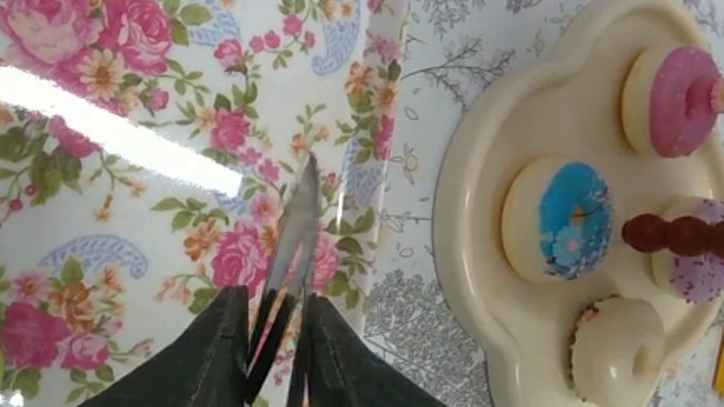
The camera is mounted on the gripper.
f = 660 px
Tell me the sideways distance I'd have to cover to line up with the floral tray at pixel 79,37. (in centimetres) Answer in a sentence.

The TCP must translate sideways to align with the floral tray at pixel 79,37, by 7.0 centimetres to the left.

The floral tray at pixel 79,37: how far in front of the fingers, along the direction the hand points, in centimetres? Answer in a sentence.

Only counting the approach direction, the floral tray at pixel 79,37 is forward of the fingertip plane by 11.3 centimetres.

